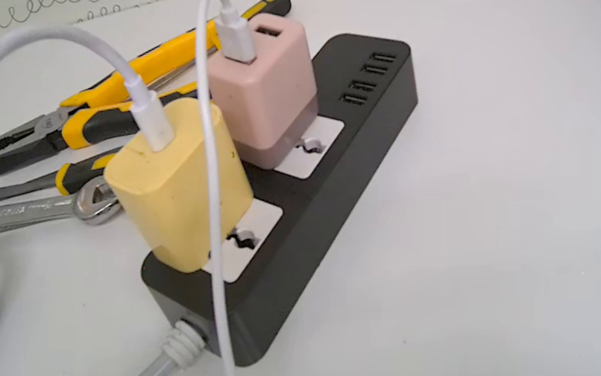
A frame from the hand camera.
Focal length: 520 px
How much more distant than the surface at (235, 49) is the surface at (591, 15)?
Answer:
9.7 centimeters
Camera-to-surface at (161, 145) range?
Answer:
17.7 centimeters
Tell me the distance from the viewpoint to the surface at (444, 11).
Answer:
32.4 centimeters
